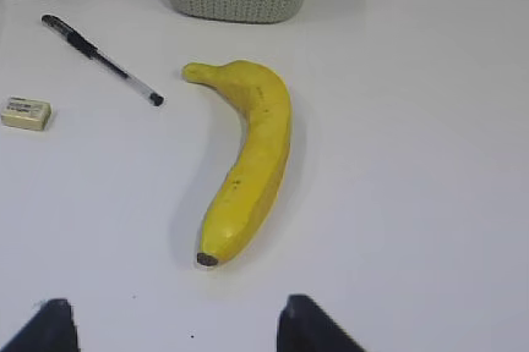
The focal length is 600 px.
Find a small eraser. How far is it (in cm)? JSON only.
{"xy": [28, 114], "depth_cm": 45.6}
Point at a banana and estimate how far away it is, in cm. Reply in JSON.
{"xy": [249, 86], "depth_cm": 44.8}
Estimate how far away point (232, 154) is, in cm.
44.8
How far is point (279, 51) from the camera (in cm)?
52.4
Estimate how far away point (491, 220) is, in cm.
41.1
